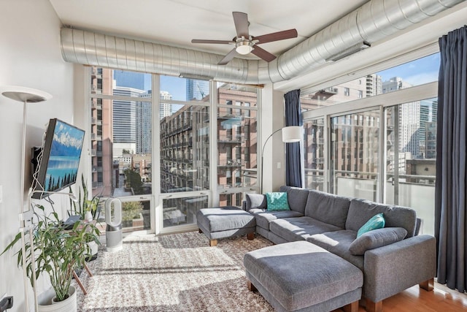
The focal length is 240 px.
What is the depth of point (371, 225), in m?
2.674
